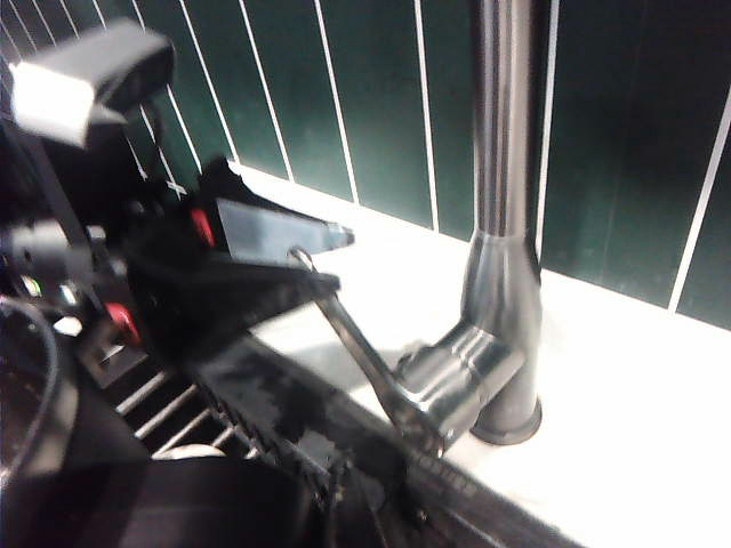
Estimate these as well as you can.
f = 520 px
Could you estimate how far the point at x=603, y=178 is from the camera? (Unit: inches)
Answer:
10.5
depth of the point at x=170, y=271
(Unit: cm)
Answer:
21.9
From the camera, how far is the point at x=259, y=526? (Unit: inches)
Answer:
3.1
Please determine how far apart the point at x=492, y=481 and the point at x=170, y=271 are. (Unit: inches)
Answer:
8.0
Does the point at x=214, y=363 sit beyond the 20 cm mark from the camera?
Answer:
yes
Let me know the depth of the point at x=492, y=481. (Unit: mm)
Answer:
288
